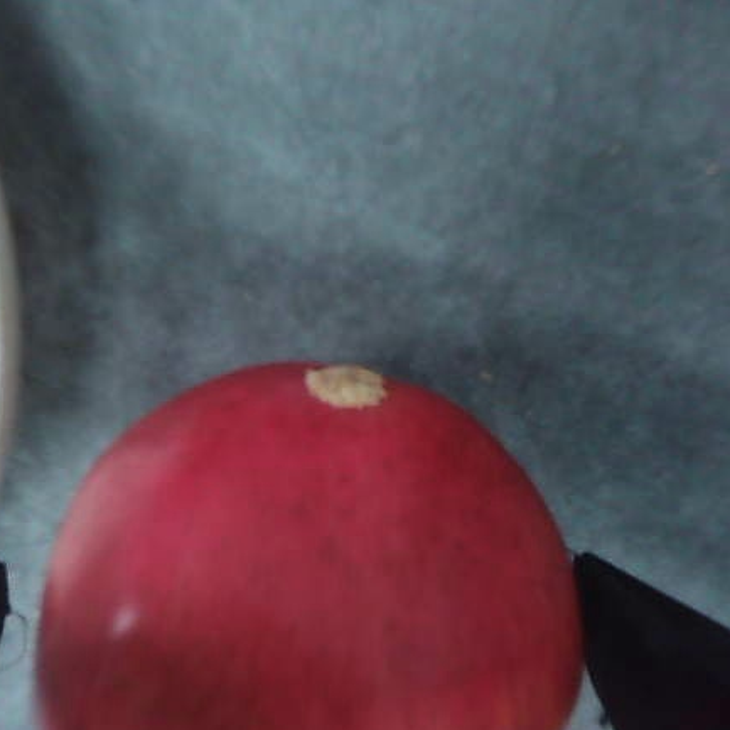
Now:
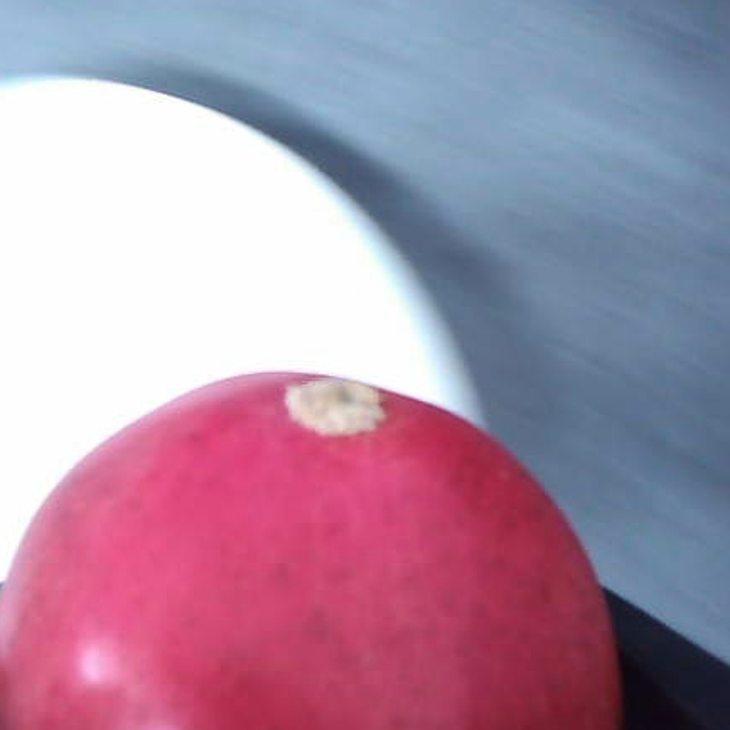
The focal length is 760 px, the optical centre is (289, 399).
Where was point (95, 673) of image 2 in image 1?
moved
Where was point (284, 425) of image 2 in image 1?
moved
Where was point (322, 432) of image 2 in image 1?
moved
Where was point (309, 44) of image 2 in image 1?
out of view
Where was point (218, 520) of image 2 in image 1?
moved
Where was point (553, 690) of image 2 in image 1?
on the gripper
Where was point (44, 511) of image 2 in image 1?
moved
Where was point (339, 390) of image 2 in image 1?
moved
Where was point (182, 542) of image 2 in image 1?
moved
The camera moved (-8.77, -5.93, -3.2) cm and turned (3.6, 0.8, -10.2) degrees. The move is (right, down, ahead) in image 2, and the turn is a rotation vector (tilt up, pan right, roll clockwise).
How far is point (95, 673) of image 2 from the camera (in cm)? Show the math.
Same point in image 1: it moved, so can't triangulate
Estimated depth ≈ 6.4 cm
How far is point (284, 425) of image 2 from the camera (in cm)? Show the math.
Same point in image 1: it moved, so can't triangulate
Estimated depth ≈ 7.6 cm
